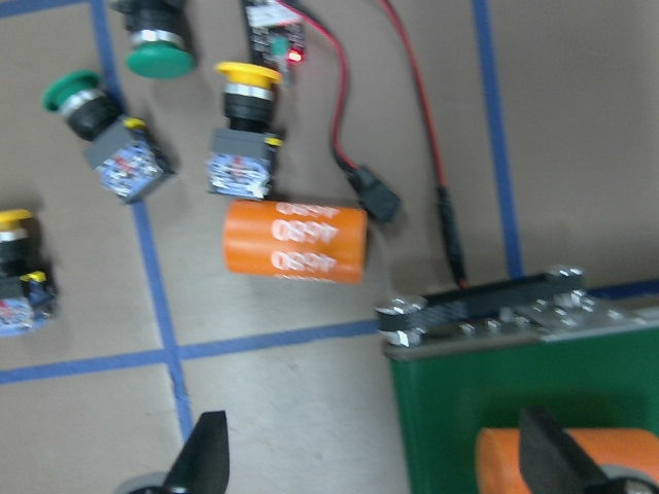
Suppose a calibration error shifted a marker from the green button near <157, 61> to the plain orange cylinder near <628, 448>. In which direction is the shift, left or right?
Right
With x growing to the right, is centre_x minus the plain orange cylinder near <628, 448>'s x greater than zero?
No
